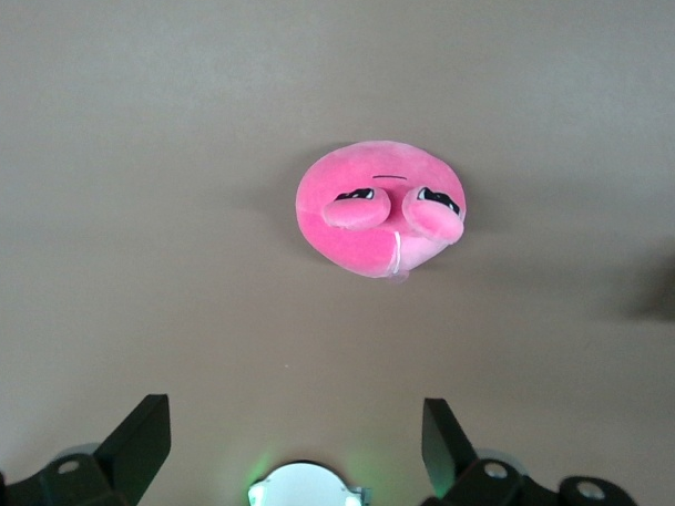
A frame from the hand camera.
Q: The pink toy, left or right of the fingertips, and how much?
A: Something like 5.9 cm to the right.
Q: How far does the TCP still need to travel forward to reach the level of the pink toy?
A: 21.6 cm more.
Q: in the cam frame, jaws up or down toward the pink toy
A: Go up.
